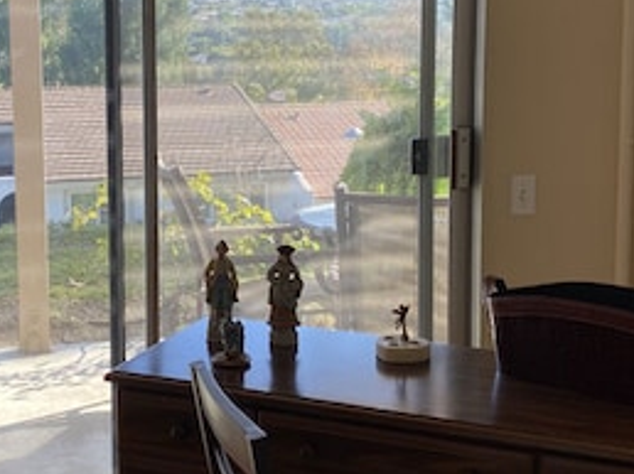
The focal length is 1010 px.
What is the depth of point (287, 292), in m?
2.016
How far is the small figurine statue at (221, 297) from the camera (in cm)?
198.9
